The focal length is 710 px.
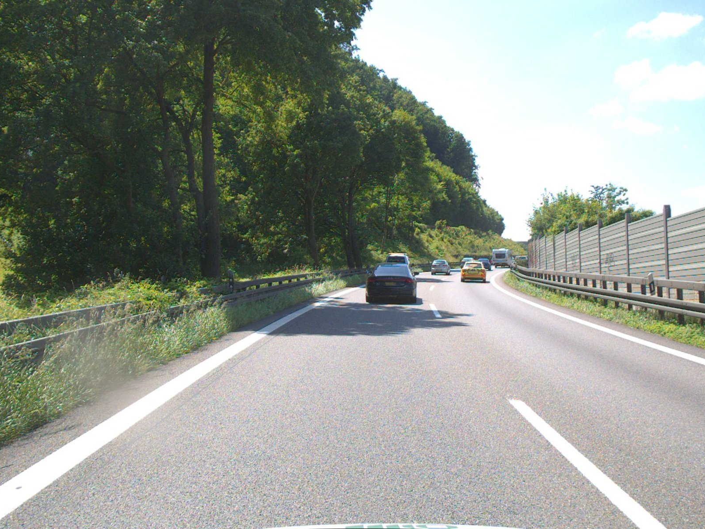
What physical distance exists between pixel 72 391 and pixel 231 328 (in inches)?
301

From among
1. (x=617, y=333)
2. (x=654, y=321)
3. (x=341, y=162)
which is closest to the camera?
(x=617, y=333)

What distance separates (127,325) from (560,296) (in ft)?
72.1

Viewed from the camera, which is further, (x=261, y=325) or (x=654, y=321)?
(x=654, y=321)

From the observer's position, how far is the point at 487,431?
6.64 meters

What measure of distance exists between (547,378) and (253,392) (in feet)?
13.4

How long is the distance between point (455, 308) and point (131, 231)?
1044 centimetres

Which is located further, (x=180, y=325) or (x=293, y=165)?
(x=293, y=165)

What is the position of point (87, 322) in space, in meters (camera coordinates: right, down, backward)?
(-3.07, 0.65, -8.29)

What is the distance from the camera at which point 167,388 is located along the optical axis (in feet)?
27.8

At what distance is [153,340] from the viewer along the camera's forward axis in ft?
33.8

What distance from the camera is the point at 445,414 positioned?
7.16m

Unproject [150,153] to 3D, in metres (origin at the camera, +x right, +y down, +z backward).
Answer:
(-6.82, -3.58, -24.17)

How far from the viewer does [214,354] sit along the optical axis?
1143 cm

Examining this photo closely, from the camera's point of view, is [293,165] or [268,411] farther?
[293,165]

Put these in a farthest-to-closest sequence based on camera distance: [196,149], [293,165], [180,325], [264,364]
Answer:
1. [293,165]
2. [196,149]
3. [180,325]
4. [264,364]

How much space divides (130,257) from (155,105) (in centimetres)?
974

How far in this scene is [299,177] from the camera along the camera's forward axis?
148 feet

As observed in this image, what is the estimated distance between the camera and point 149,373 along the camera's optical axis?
31.0ft

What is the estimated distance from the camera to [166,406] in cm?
748

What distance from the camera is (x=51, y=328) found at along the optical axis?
27.4ft

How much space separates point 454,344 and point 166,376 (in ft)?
19.2

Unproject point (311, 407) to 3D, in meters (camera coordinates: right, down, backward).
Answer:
(-0.43, 1.42, -7.47)
